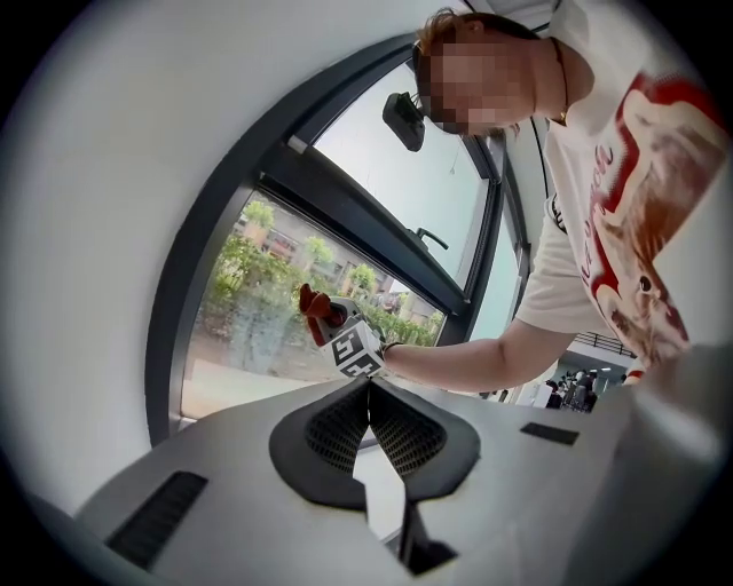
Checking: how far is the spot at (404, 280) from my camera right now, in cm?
56.5 centimetres

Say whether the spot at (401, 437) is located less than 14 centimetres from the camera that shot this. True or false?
True

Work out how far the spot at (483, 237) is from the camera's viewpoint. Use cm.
75.4 centimetres

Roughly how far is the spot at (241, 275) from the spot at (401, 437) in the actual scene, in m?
0.402 metres

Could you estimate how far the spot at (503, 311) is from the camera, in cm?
149.6 centimetres

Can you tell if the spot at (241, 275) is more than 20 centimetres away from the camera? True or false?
True

